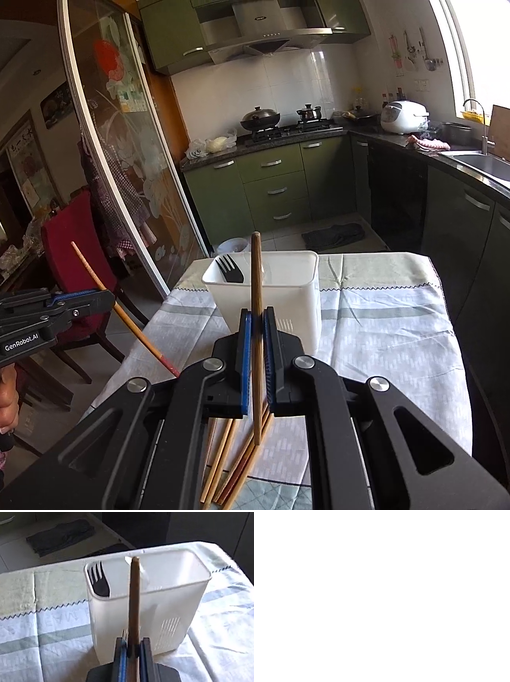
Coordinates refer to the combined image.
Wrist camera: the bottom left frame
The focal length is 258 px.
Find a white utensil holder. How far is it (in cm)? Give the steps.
Pixel: (167, 610)
Endpoints: (89, 611), (203, 594)
Span in pixels = sqrt((203 - 89)^2 + (611 - 594)^2) = 115 px
True span ≈ 13.8 cm
Distance from the camera = focal length * true span / span in pixels = 258 * 13.8 / 115 = 31.0 cm
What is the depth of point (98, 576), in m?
0.305
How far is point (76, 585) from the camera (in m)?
0.491
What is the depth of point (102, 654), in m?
0.342
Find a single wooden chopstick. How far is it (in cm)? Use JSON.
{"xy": [134, 602], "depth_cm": 12.7}
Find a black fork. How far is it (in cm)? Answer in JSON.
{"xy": [100, 579], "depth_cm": 30.5}
